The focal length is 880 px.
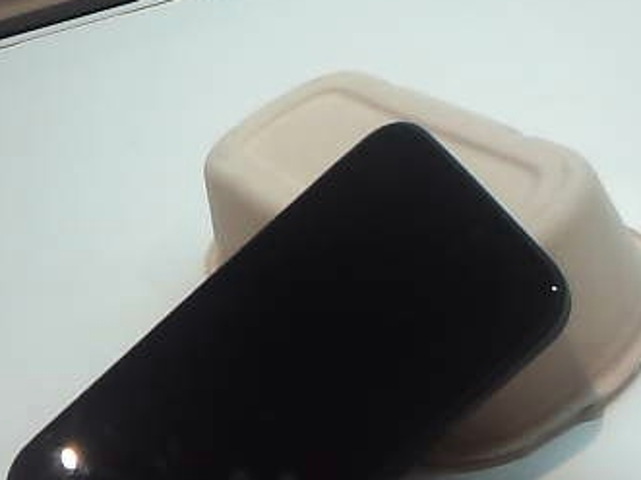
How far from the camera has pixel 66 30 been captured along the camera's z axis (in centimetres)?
67.7

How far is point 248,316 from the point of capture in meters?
0.253

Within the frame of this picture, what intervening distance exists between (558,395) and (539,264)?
55 mm

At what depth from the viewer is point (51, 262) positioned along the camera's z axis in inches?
16.56

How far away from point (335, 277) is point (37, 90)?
0.418 m

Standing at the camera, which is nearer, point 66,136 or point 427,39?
point 427,39

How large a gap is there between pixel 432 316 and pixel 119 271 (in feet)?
0.675

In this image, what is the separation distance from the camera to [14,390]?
0.356 m

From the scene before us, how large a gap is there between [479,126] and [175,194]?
0.181m

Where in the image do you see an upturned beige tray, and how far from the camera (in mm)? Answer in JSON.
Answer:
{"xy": [572, 231], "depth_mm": 253}

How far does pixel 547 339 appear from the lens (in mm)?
217

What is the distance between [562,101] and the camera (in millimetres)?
383

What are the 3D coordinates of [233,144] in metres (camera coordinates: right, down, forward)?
(-0.034, -0.038, 0.346)

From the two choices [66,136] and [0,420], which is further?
[66,136]

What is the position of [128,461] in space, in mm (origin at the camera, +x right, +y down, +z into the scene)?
(-53, 61, 251)

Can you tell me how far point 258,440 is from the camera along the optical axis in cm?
23.7

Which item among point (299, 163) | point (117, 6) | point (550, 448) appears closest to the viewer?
point (550, 448)

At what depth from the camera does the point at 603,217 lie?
263 mm
